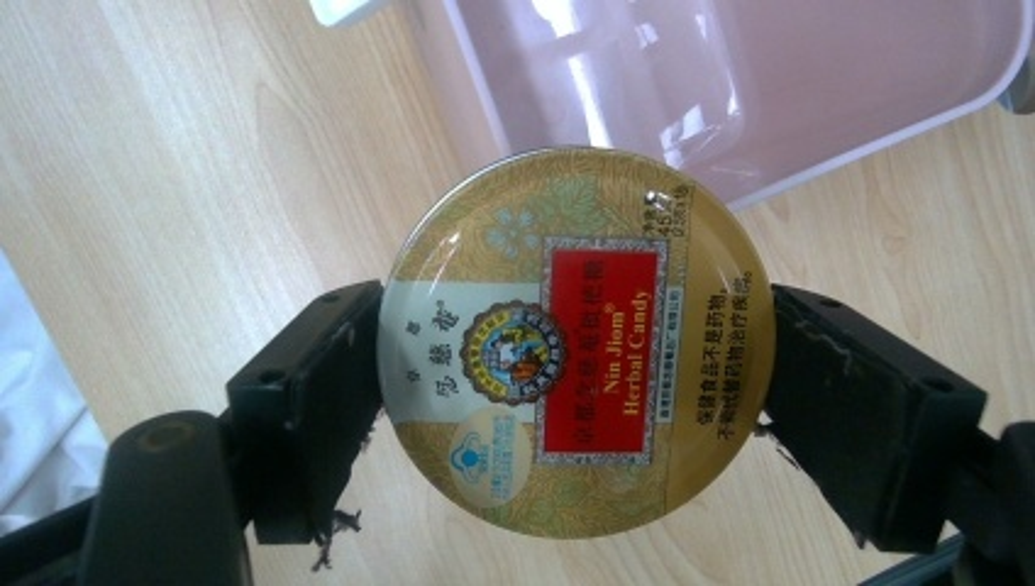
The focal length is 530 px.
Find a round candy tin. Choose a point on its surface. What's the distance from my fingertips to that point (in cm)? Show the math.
Where the fingertips would meet: pixel (558, 323), depth ≈ 11.2 cm
Round candy tin: pixel (579, 343), depth ≈ 8.2 cm
Forward = object depth - fingertip depth = 8.2 - 11.2 = -3.0 cm
Right of the fingertips ≈ 0.1 cm
Down from the fingertips ≈ 0.1 cm
Total distance = √(forward² + right² + down²) = √((-3.0)² + 0.1² + 0.1²) = 3.0 cm
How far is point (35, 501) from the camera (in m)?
0.297
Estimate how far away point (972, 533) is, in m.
0.062
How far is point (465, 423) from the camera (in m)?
0.084
